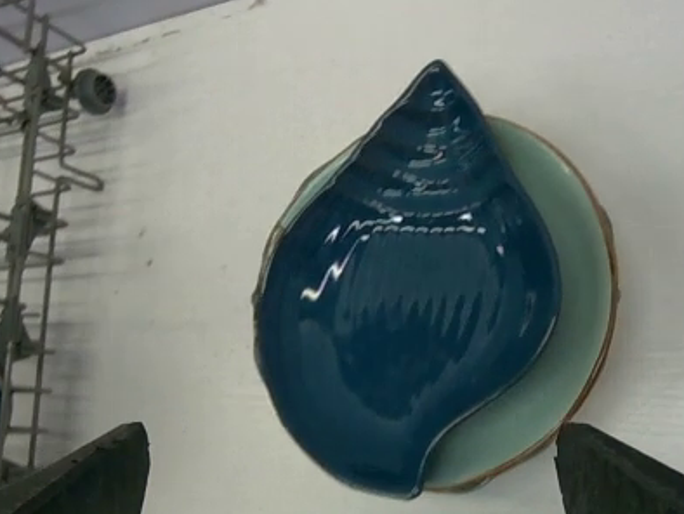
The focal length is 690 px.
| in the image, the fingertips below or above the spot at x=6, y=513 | above |
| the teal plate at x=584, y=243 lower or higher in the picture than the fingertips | higher |
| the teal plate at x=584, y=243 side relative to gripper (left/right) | right |
